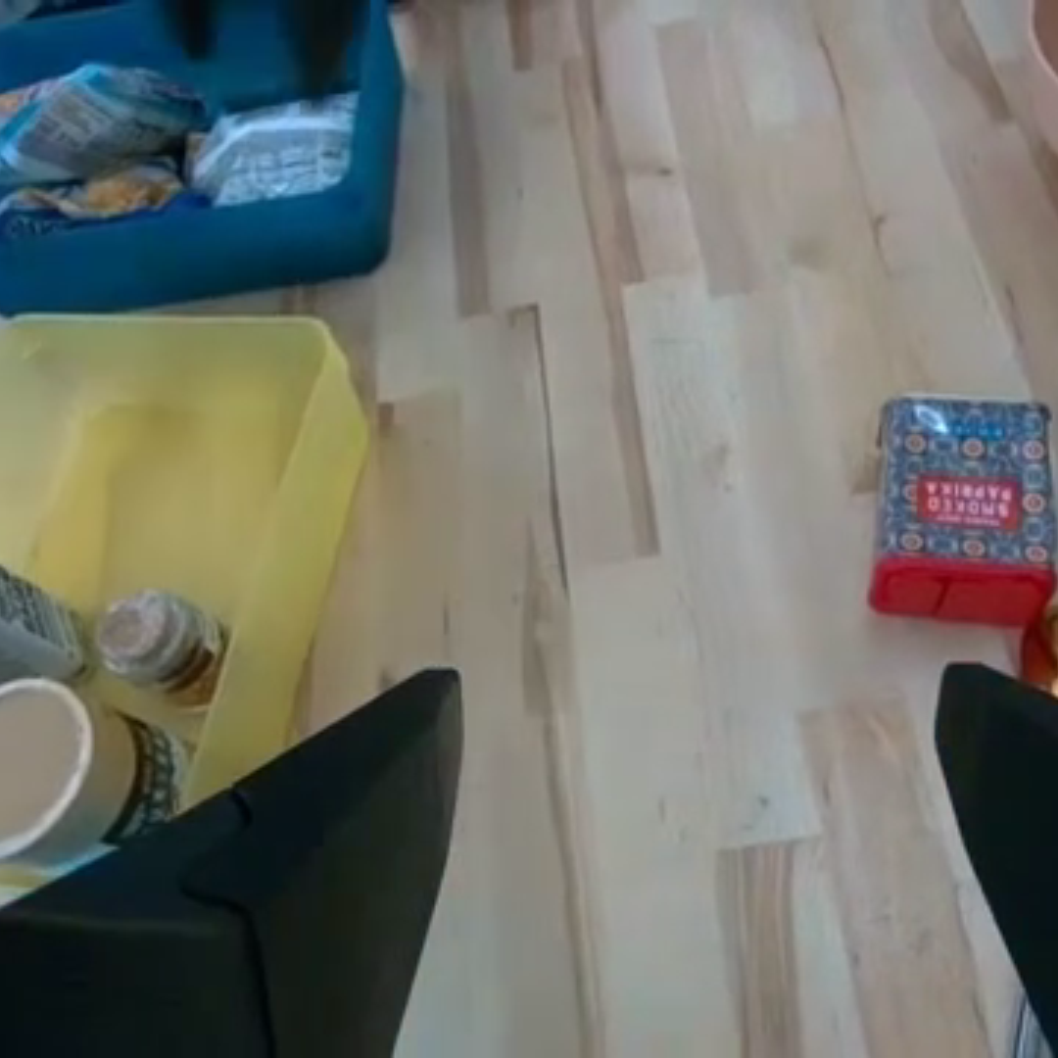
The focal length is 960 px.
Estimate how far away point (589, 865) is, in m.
0.37
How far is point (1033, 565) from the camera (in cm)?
34.7
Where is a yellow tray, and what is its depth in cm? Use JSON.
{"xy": [107, 483], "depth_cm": 49.2}
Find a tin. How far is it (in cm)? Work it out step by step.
Pixel: (956, 506)
Endpoints: (961, 619), (975, 399)
Size in pixels = sqrt((975 - 961)^2 + (619 - 399)^2) = 220 px
True size: about 8.8 cm
Distance = focal length * true size / size in pixels = 960 * 8.8 / 220 = 38.4 cm
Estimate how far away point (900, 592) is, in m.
0.37
